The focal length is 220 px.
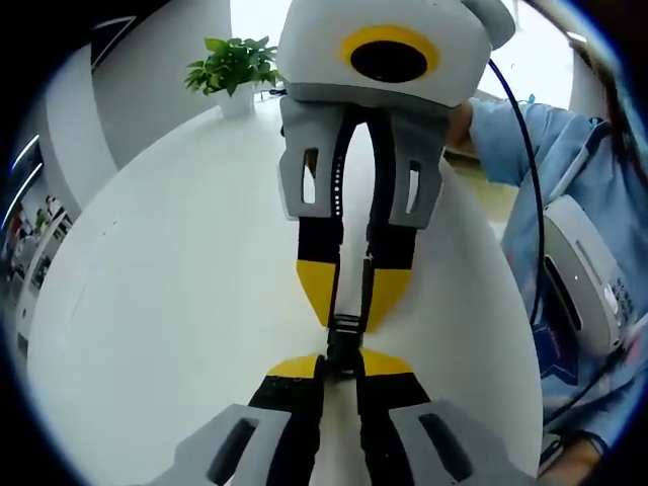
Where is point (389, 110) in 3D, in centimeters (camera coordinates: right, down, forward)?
(2.4, -6.2, 7.6)

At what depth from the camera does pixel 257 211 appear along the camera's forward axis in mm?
222

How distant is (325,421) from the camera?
0.322ft

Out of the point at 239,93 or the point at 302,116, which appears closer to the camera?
the point at 302,116

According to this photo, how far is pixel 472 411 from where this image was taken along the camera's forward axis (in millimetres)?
90

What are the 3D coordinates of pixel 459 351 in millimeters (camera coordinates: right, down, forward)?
(88, 68, 120)

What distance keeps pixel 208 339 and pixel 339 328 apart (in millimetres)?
99

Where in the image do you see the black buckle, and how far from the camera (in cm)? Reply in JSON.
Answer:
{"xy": [345, 338], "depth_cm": 12.0}

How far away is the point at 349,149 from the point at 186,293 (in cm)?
30.4

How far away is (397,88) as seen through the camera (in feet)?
0.184

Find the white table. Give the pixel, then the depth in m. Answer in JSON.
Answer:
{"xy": [181, 304], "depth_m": 0.150}

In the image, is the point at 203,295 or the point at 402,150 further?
the point at 203,295

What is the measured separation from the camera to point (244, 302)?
0.152 metres

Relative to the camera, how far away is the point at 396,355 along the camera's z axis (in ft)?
0.406

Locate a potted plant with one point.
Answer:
(235, 70)

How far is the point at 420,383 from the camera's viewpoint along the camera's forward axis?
110 mm

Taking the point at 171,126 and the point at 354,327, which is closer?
the point at 354,327

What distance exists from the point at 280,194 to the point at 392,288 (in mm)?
182

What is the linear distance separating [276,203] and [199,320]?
0.484 ft

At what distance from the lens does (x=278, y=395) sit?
65 mm
